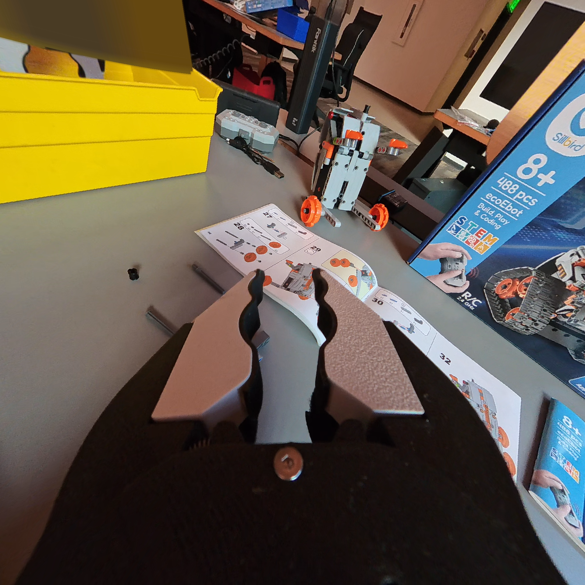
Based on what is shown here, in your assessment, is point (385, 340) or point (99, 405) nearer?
point (385, 340)

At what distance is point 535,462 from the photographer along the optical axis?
0.214 metres

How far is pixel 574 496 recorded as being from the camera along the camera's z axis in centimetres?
19.9

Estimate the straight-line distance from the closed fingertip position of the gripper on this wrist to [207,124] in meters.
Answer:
0.258

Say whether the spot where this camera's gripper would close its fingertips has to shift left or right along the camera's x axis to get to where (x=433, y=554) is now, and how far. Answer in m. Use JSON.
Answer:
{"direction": "right", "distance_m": 0.024}

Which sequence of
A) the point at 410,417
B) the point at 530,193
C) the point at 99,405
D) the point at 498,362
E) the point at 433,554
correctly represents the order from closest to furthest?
the point at 433,554 → the point at 410,417 → the point at 99,405 → the point at 530,193 → the point at 498,362

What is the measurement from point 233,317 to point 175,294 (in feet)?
0.477

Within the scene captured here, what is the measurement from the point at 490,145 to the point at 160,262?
1.349 feet

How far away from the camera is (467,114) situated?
1.478m

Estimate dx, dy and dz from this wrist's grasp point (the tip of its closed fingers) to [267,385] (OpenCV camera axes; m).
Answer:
(-0.018, 0.085, 0.037)

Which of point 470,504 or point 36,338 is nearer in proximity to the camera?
point 470,504

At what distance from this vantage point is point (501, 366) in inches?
10.86

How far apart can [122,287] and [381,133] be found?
4447 millimetres

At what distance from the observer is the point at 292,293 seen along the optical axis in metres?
0.238

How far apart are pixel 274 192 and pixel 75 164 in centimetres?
22.9

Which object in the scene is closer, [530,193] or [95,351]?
[95,351]

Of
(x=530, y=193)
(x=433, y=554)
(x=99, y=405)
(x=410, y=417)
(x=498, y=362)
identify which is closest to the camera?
(x=433, y=554)

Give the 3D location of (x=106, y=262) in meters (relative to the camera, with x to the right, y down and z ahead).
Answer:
(-0.164, -0.026, 0.217)

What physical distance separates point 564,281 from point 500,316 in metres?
0.069

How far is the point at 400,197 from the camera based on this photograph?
1.539 feet

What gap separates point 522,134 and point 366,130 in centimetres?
15.8

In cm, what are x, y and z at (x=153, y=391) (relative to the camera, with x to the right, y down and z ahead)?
(-3.9, 2.8, 6.9)

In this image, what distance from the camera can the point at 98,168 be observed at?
0.252 metres

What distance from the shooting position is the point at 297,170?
443 mm

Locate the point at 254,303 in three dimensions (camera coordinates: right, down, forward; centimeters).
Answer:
(-1.6, 0.5, 10.6)

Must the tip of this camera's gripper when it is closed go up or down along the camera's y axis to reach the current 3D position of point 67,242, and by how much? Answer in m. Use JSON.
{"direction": "up", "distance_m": 0.031}

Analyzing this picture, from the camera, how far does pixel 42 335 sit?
6.62 inches
